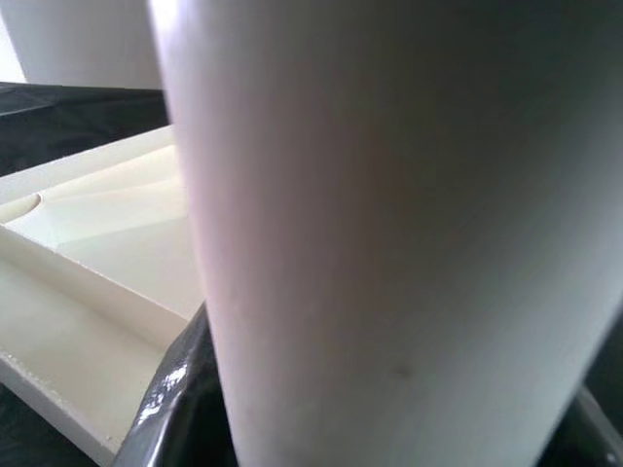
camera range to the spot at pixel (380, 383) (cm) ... 5.6
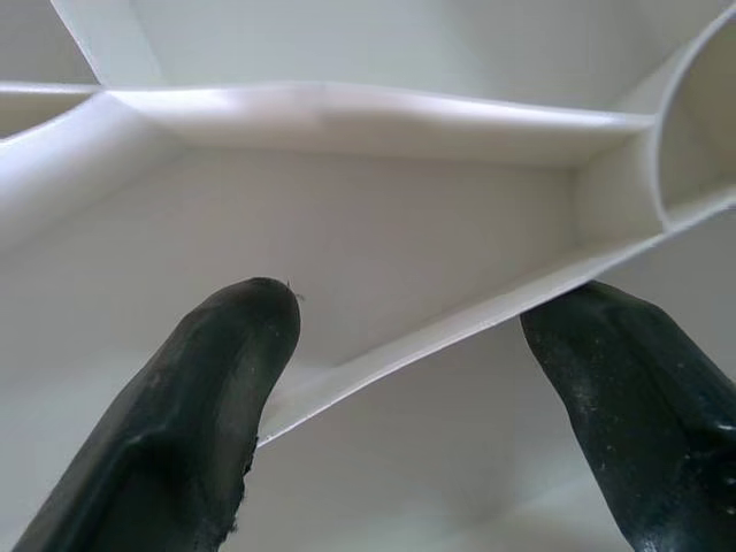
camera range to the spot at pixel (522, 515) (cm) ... 10.5
